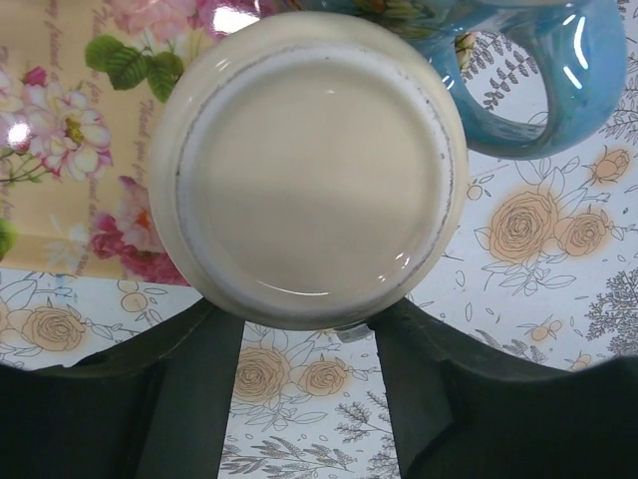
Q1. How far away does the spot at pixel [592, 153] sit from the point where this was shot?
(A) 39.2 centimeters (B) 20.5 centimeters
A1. B

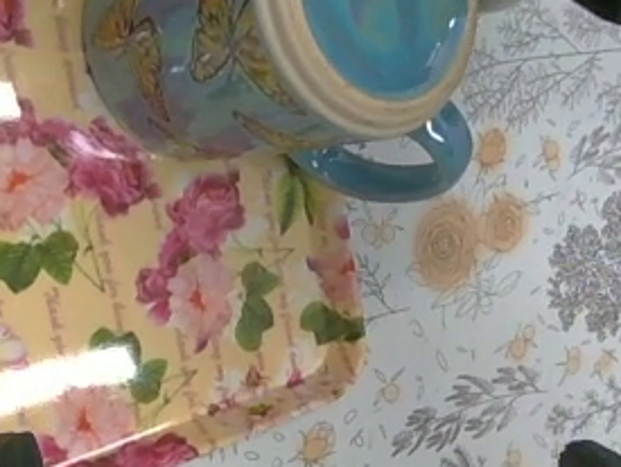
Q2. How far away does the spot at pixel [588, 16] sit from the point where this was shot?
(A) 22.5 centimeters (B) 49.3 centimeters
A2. B

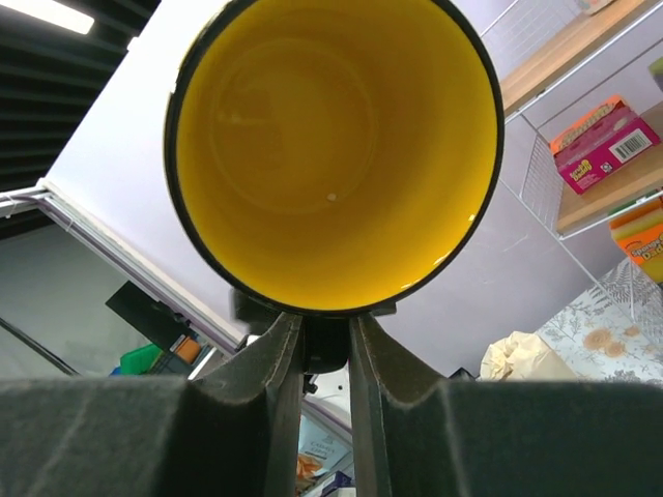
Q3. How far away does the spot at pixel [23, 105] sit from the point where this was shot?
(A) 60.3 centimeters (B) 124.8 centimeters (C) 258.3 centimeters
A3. C

